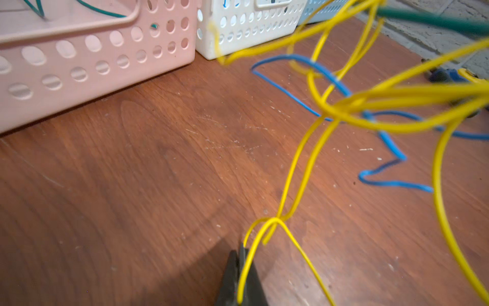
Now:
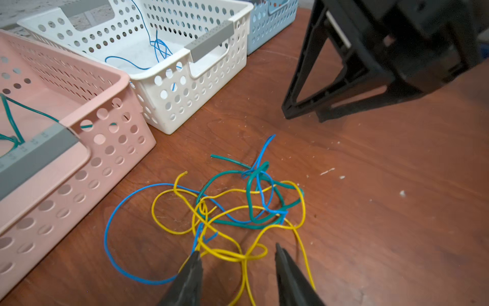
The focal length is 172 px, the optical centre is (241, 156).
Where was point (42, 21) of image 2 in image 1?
out of view
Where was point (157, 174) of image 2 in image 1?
[191, 90]
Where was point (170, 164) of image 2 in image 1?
[206, 87]
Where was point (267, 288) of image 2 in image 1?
[305, 233]
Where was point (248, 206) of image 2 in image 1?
moved
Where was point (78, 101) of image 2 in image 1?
out of view
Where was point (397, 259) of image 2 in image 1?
[427, 242]
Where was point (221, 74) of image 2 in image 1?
[273, 25]
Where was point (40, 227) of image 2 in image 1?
[47, 74]
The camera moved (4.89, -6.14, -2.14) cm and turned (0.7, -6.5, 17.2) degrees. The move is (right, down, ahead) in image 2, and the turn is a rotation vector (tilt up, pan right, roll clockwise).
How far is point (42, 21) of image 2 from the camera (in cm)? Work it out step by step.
In image 1: out of view, so can't triangulate
Depth by eye ≈ 26.3 cm
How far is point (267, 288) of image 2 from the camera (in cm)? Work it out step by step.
In image 1: (305, 233)
Lens distortion: small, but non-square pixels can throw off triangulation
Depth by eye ≈ 13.1 cm
